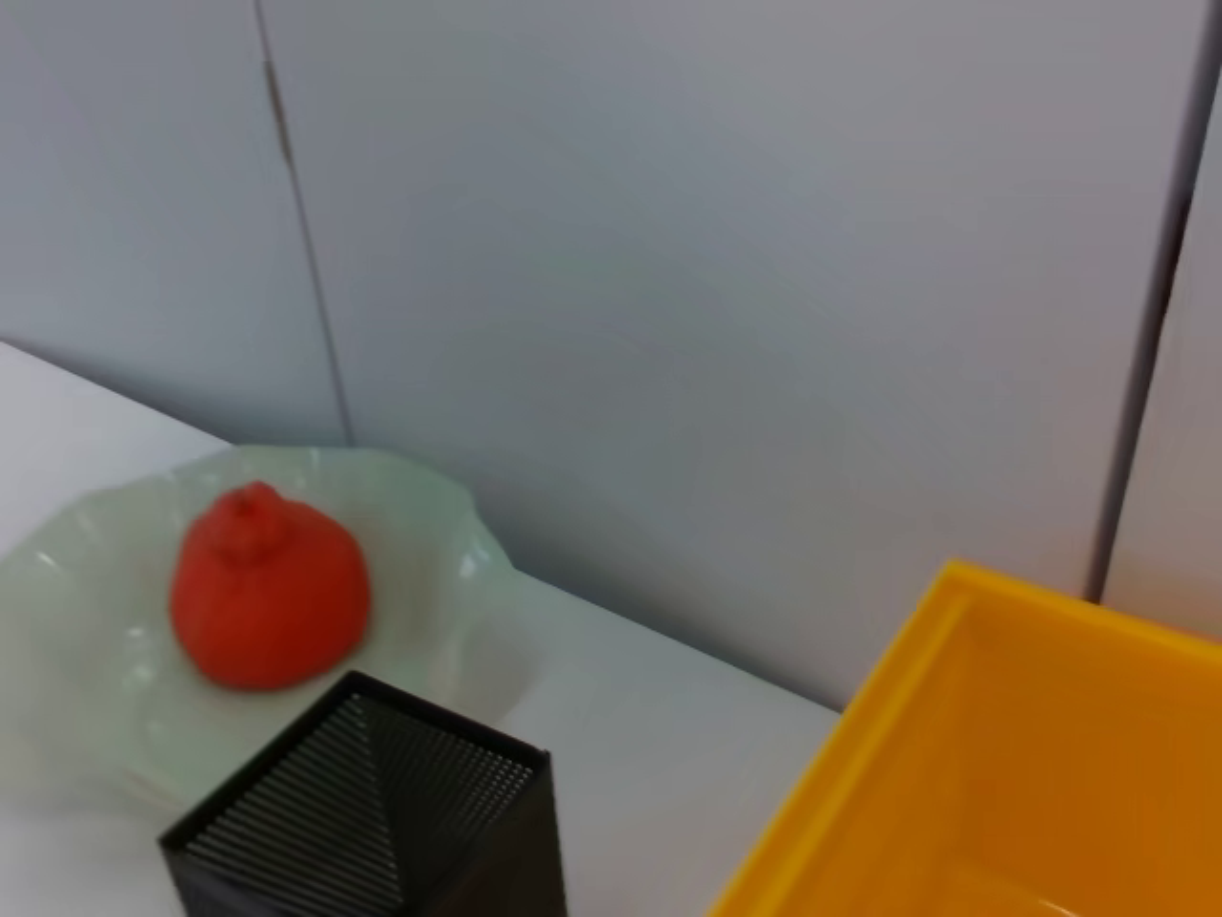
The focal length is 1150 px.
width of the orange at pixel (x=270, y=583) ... 8.2 centimetres.
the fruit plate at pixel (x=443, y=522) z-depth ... 53.1 centimetres.
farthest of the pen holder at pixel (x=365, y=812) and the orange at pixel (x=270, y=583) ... The orange.
